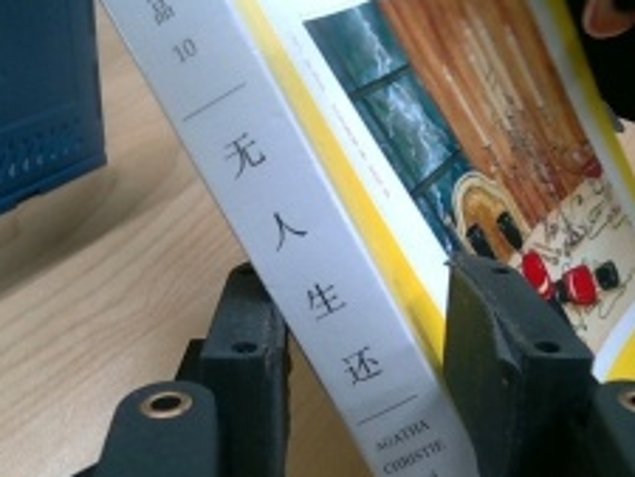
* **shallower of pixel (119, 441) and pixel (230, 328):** Pixel (119, 441)
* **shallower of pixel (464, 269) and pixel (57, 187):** Pixel (464, 269)
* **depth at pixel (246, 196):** 92 millimetres
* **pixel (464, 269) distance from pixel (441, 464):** 30 millimetres
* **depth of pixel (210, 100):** 91 millimetres
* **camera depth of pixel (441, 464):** 92 millimetres
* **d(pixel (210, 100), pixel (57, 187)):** 191 millimetres
